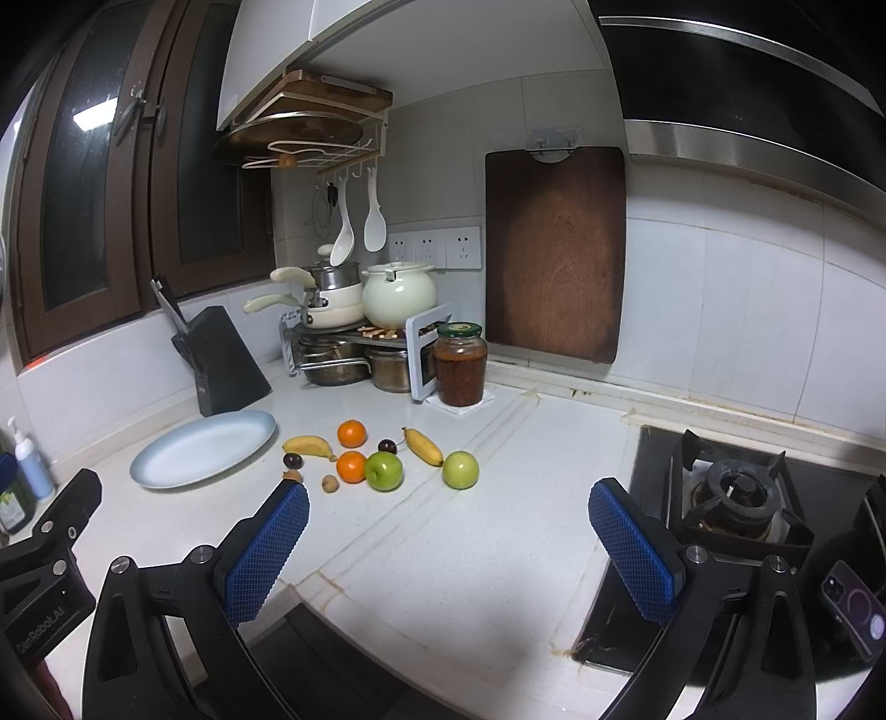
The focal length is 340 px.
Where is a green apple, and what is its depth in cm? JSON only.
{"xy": [459, 468], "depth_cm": 42.2}
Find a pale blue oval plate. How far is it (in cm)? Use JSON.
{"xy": [201, 448], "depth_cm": 50.5}
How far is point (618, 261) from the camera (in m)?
0.504
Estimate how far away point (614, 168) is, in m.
0.444
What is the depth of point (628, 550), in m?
0.077
